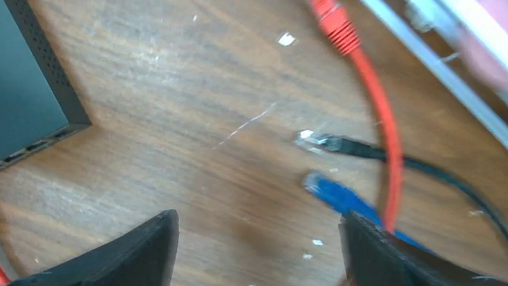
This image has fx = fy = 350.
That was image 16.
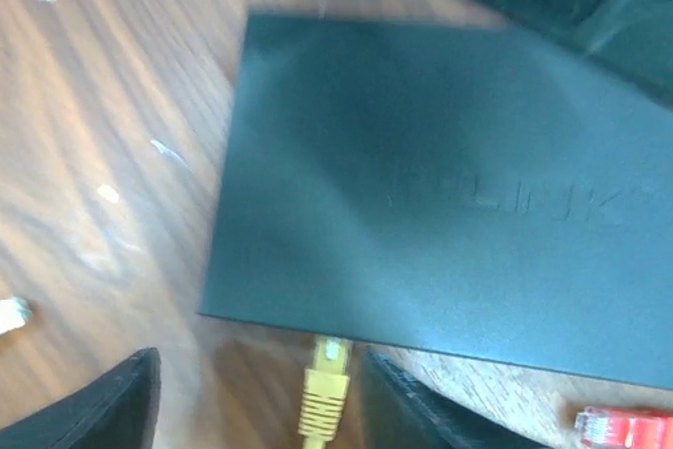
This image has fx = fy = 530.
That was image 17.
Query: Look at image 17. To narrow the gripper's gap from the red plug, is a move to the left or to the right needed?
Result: right
